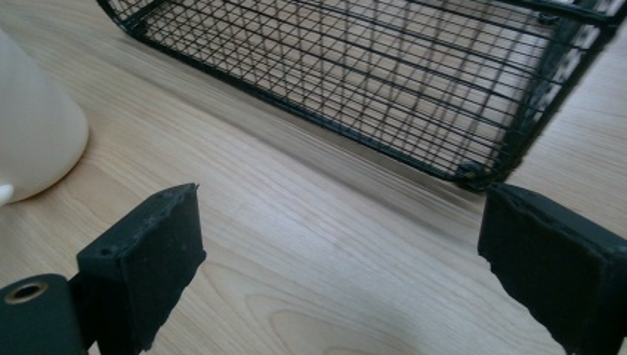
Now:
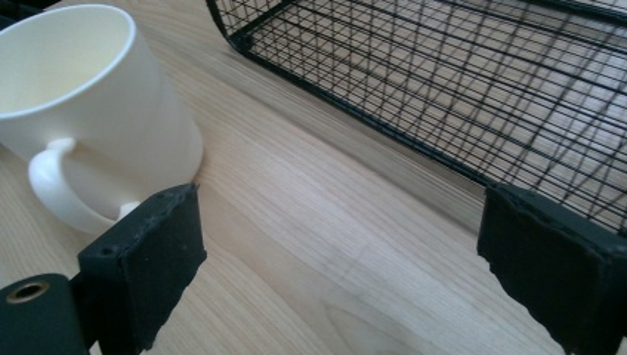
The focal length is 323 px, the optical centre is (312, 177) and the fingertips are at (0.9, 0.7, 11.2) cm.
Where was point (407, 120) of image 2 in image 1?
[318, 101]
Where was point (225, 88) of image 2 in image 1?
[117, 72]
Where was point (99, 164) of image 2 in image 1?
out of view
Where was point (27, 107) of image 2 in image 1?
out of view
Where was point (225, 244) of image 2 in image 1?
[108, 218]
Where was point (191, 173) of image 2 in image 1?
[76, 156]
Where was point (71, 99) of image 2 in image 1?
out of view
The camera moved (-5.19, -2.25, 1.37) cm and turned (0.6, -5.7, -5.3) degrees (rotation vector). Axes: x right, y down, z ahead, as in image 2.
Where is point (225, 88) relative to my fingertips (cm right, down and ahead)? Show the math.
Same point in image 1: (117, 72)
Lens distortion: small
With the camera's turn undone = (117, 72) rotated by (-0.6, 5.7, 5.3) degrees = (169, 66)
Shift in x = 169 - 225 = -56 px
Pixels from centre = 169 - 312 = -143 px
Depth = (focal length * move right - pixels from centre * move ahead) / shift = (323 * (-5.19) - (-143) * 1.37) / (-56) = (-1676.37 - (-195.91)) / (-56) = -1480.46 / (-56) = 26.4 cm
Right of the camera = (x - centre x) * depth / focal length = (225 - 312) * 26.4 / 323 = -7.1 cm
Down from the camera = (y - centre y) * depth / focal length = (88 - 177) * 26.4 / 323 = -7.3 cm
From the fingertips = (right, down, depth) - fingertips = (-7.1, -7.3, 26.4) - (0.9, 0.7, 11.2) = (-8.0, -8.0, 15.2) cm
Would closing now pinch that exact spot? no
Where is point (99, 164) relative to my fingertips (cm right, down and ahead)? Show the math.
Same point in image 1: out of view, so can't triangulate
Depth ≈ 14.8 cm
Right of the camera = (x - centre x) * depth / focal length = (99 - 312) * 14.8 / 323 = -9.8 cm
Down from the camera = (y - centre y) * depth / focal length = (164 - 177) * 14.8 / 323 = -0.6 cm
From the fingertips = (right, down, depth) - fingertips = (-9.8, -0.6, 14.8) - (0.9, 0.7, 11.2) = (-10.7, -1.3, 3.6) cm
Would closing now pinch that exact spot? no
